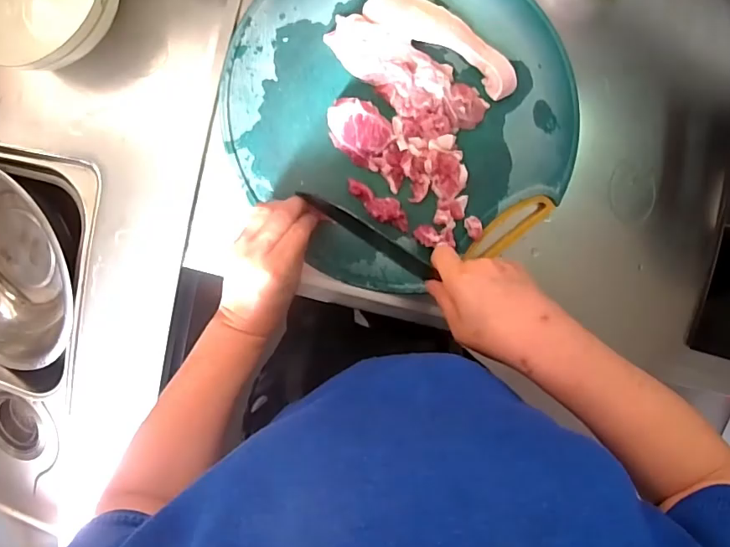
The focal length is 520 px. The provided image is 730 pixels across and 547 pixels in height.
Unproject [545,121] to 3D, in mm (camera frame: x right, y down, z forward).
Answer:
(189, -151, 489)

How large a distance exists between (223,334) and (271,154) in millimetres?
173

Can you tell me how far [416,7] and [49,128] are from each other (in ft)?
1.282

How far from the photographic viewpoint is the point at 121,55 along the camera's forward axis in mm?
443

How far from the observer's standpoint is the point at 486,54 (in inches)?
17.69

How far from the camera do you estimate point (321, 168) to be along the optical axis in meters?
0.476

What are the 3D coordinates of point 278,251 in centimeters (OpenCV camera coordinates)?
(-7.2, -1.8, 42.3)

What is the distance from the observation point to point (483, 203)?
498mm

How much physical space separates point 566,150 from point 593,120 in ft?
0.224

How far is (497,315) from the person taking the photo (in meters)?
0.376

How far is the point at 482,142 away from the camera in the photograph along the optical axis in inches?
19.07

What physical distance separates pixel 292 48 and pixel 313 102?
5.7 cm

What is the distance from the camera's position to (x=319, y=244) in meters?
0.494

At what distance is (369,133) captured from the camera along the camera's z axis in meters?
0.445

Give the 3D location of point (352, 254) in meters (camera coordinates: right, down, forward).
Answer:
(-0.012, -0.018, 0.498)

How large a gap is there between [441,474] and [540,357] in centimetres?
14.7

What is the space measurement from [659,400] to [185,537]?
0.338m

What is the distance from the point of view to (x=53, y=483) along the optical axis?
744 mm

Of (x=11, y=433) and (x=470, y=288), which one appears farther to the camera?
(x=11, y=433)
